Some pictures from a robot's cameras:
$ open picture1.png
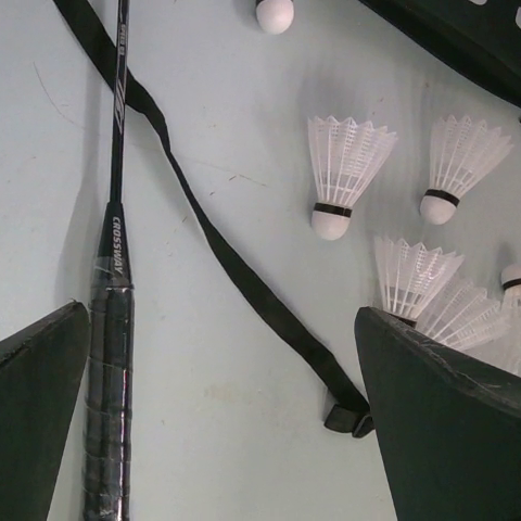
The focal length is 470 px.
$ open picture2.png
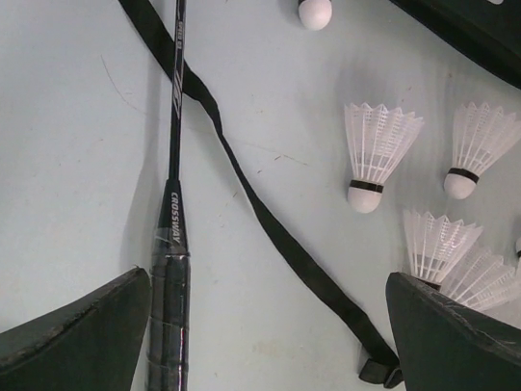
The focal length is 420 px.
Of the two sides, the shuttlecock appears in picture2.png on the right.
